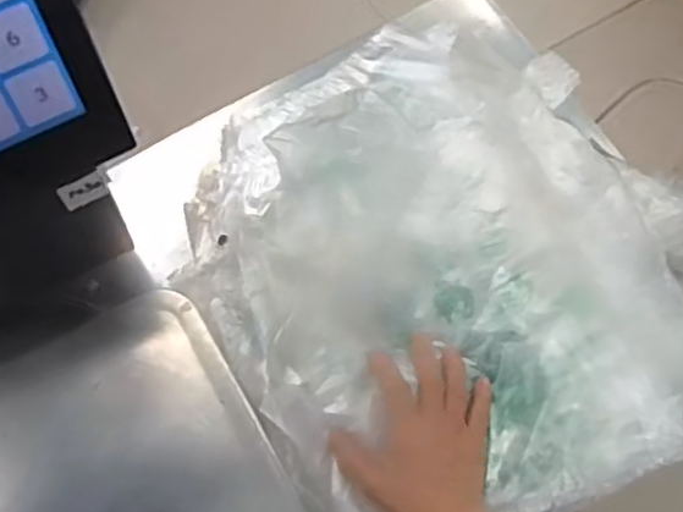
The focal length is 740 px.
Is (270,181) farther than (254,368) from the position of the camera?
Yes

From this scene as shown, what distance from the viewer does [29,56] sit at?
0.968 feet

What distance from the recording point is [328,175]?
64.8 centimetres

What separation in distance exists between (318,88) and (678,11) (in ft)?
4.704

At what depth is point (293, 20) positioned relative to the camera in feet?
7.751

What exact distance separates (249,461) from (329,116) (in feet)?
0.968

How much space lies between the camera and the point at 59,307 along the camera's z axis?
0.727m

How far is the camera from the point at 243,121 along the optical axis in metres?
0.742

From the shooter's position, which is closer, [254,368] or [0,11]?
[0,11]

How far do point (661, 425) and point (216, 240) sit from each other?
1.359 ft

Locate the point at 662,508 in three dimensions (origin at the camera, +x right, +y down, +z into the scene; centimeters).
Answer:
(74.0, 59.2, 169.1)

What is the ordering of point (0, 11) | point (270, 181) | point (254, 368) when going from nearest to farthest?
point (0, 11) → point (254, 368) → point (270, 181)

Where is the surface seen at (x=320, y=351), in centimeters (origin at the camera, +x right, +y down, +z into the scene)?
(-2.0, 8.6, 64.0)

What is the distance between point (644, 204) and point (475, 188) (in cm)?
15.4

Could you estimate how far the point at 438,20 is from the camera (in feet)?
2.722

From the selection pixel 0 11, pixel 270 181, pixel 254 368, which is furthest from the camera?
pixel 270 181

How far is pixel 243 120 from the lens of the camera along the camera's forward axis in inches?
29.30

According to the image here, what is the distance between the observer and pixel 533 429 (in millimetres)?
608

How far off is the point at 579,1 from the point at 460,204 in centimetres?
167.4

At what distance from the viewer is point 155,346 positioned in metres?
0.581

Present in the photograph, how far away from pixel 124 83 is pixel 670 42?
4.879 ft

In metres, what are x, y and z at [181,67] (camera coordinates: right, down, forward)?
(-0.503, -0.561, 2.361)
